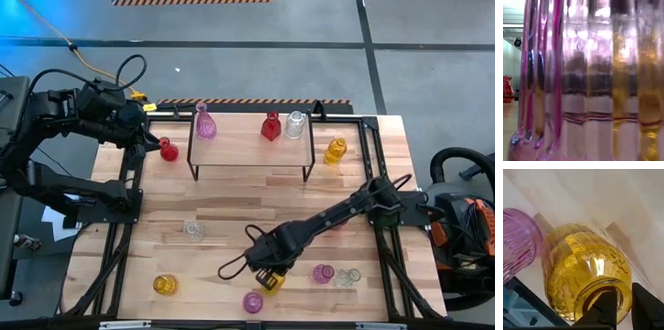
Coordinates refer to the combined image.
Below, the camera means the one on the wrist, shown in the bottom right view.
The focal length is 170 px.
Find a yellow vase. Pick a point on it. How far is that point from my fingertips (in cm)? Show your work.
Where the fingertips would meet: pixel (622, 291), depth ~ 10.9 cm
Yellow vase: pixel (585, 281), depth ~ 10.0 cm
Forward = object depth - fingertip depth = 10.0 - 10.9 = -0.9 cm
Right of the fingertips ~ -2.3 cm
Down from the fingertips ~ -0.8 cm
Distance = sqrt(forward**2 + right**2 + down**2) = sqrt((-0.9)**2 + (-2.3)**2 + (-0.8)**2) = 2.6 cm
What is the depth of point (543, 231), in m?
0.18
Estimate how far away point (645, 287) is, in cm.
19.8
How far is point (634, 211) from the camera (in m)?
0.16
